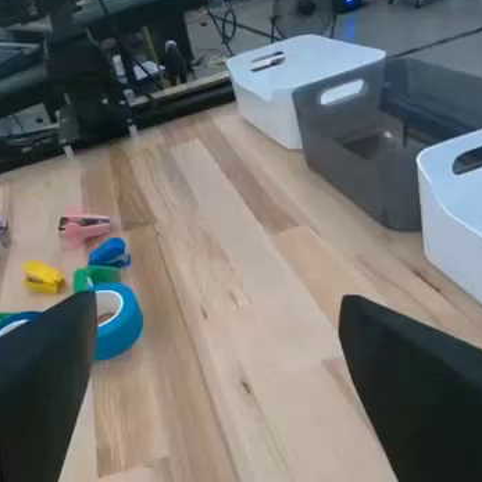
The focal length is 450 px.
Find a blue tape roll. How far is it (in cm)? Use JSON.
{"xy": [118, 328], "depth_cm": 33.5}
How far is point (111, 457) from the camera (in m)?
0.28
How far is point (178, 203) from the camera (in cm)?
51.2
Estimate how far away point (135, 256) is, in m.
0.45
